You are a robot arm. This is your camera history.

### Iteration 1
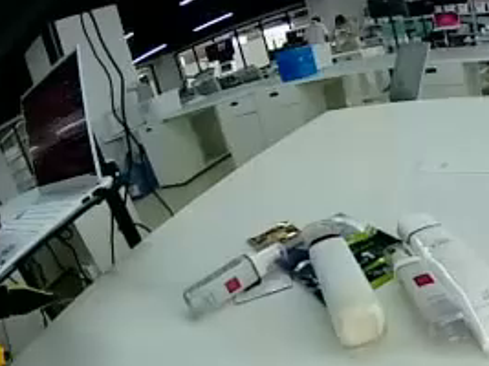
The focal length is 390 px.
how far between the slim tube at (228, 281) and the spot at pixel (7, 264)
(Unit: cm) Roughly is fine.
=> 36 centimeters.
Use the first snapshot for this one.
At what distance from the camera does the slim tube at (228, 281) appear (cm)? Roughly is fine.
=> 40 centimeters.

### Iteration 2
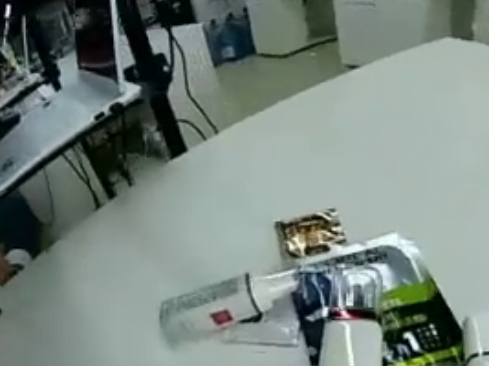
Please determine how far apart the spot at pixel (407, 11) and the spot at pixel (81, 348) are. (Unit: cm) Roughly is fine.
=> 260 centimeters.
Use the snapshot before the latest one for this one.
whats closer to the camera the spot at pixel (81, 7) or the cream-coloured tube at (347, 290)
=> The cream-coloured tube at (347, 290).
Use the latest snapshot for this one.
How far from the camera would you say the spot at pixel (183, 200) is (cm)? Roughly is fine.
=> 49 centimeters.
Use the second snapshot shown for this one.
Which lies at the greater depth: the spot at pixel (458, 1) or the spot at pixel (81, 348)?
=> The spot at pixel (458, 1).
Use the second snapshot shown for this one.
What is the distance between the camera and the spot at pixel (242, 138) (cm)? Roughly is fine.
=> 60 centimeters.
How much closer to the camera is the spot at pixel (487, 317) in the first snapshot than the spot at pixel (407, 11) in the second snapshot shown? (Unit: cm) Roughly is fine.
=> 201 centimeters.
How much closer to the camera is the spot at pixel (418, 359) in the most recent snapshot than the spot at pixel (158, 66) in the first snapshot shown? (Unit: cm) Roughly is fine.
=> 565 centimeters.
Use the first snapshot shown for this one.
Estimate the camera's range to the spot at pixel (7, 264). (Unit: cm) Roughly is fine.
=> 50 centimeters.
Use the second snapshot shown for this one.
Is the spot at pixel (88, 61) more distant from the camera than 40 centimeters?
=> Yes.
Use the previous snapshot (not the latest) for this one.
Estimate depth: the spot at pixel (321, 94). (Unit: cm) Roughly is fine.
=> 295 centimeters.
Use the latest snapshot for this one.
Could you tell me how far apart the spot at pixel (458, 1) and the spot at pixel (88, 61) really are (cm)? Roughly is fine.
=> 261 centimeters.
